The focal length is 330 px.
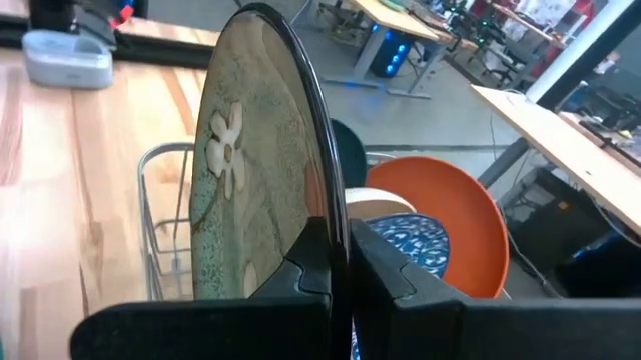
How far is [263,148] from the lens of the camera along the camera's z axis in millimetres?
160

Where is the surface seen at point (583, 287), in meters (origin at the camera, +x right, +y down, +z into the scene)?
(1.577, 0.657, 1.931)

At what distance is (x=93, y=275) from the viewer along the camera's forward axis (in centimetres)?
31.9

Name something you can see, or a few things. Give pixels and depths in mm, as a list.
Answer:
- blue patterned dish (411, 245): 277 mm
- olive green floral plate (254, 171): 170 mm

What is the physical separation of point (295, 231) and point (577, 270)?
2453 mm

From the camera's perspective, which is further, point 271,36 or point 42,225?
point 42,225

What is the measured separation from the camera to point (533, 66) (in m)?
4.78

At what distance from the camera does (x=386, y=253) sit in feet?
0.26

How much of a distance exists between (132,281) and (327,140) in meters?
0.33

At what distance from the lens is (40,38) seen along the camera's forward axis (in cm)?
45.3

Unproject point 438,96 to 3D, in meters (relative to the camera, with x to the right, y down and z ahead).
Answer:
(1.389, -0.959, 3.826)

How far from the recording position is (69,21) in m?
0.50

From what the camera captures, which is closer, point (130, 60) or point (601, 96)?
point (130, 60)

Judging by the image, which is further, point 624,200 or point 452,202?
point 624,200

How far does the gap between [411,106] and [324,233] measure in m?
3.39

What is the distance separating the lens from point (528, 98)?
1.81 metres

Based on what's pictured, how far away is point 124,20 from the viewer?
1.869ft

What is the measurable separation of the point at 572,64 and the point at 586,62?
0.06 meters
